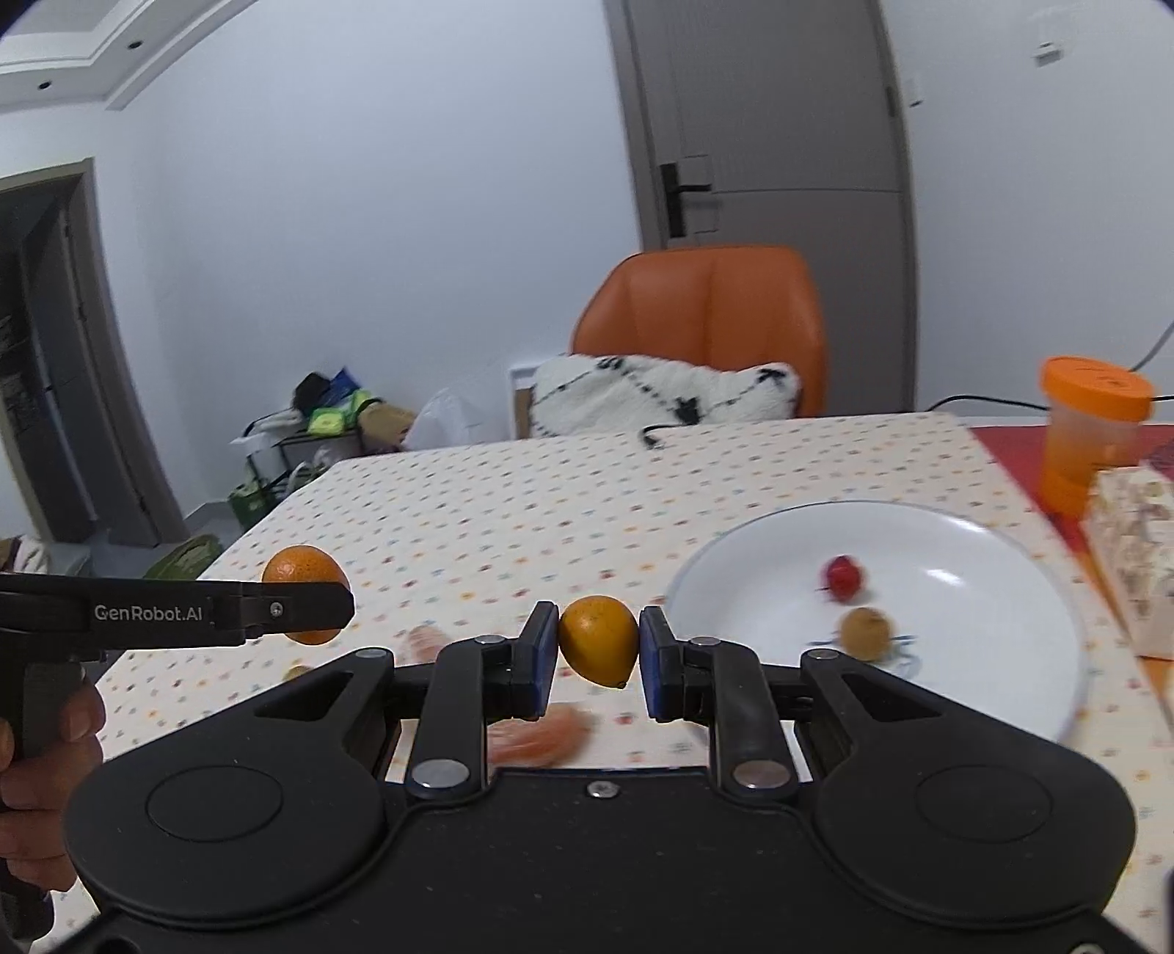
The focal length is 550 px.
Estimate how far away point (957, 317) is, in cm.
122.6
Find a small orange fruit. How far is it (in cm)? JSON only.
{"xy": [599, 639], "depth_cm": 12.5}
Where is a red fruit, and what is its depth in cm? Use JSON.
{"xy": [844, 574], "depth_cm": 27.0}
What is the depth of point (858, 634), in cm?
22.6
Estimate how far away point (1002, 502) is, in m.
0.331
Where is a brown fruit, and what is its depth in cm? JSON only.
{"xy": [866, 632], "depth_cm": 22.5}
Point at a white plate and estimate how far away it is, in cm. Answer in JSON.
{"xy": [954, 536], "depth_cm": 26.4}
